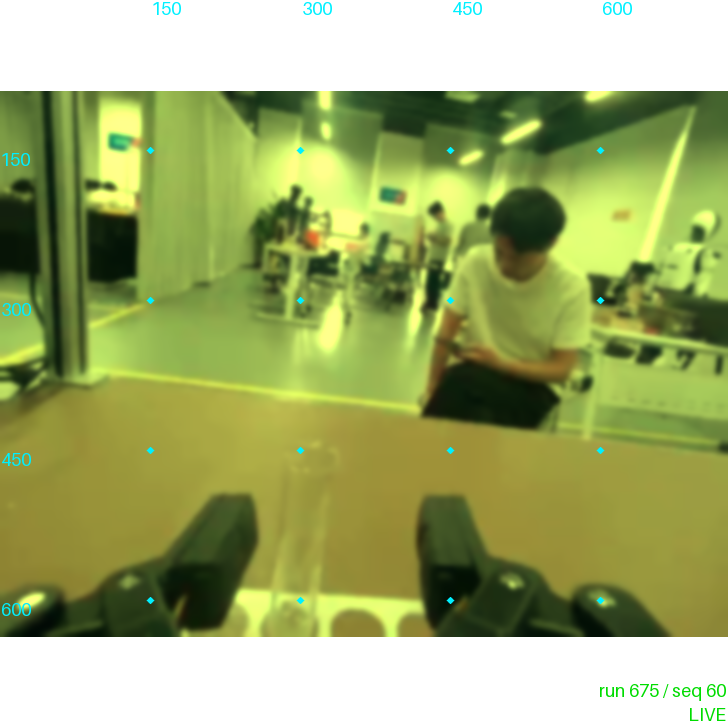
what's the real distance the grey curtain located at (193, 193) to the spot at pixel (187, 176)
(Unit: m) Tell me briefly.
Around 0.24 meters, point to point.
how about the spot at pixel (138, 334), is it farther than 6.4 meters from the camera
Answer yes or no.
no
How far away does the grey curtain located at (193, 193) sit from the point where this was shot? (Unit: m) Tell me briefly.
Estimated at 5.01 meters.
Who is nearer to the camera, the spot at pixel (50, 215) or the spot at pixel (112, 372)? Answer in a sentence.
It's the spot at pixel (50, 215).
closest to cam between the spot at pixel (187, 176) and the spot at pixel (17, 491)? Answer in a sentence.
Pretty sure it's the spot at pixel (17, 491).
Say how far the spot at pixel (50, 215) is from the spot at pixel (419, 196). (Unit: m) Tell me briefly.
Estimated: 6.39 meters.
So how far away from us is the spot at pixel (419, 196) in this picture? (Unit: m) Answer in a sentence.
Its depth is about 6.38 meters.
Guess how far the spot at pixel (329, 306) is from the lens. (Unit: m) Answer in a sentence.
The depth is 5.56 meters.
